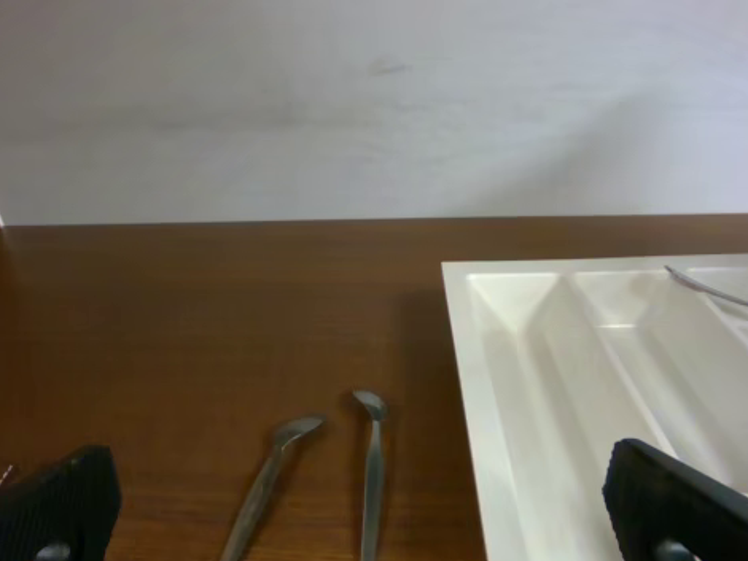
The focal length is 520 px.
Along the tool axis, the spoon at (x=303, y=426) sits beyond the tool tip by nineteen centimetres.
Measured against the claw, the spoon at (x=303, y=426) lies left.
